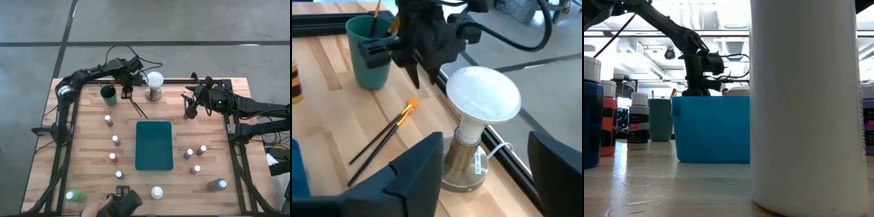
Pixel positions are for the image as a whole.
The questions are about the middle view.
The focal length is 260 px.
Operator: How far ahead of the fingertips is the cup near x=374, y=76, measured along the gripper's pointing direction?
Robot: 0.377 metres
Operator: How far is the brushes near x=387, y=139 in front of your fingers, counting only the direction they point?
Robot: 0.279 metres
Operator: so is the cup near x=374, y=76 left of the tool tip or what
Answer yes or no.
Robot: yes
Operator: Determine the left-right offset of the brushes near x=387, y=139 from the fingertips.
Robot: left by 0.143 metres
